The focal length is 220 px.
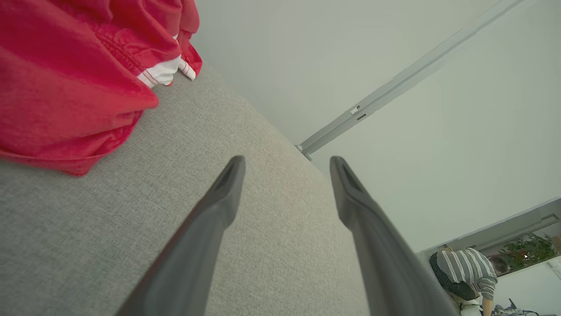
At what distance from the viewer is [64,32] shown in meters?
0.124

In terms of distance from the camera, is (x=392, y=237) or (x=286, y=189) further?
(x=286, y=189)

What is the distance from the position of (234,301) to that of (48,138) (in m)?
0.169

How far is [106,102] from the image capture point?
0.139 m

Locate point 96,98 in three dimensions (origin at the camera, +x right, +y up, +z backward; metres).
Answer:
(-0.117, 0.034, -0.133)

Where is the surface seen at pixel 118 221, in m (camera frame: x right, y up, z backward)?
(-0.109, -0.047, -0.142)

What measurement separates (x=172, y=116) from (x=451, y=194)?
1.147 m

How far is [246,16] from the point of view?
1.838 ft

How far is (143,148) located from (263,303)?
0.172 meters

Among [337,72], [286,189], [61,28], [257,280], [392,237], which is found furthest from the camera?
[337,72]

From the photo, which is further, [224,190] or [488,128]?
[488,128]

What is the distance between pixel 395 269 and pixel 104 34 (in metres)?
0.220

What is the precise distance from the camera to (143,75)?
0.579 ft

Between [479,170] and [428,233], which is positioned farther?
[428,233]

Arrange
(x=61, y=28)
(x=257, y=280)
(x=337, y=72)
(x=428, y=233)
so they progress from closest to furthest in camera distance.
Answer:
(x=61, y=28)
(x=257, y=280)
(x=337, y=72)
(x=428, y=233)

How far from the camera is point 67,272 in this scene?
0.112 m

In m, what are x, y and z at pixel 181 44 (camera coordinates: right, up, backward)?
(-0.120, 0.130, -0.256)

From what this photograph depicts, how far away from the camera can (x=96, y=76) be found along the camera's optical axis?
0.143 m

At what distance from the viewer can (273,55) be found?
0.617m

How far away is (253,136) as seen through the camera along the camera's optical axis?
0.324 meters

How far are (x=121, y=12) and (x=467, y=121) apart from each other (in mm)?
955

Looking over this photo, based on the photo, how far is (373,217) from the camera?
7.5 centimetres

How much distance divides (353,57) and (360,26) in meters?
0.082
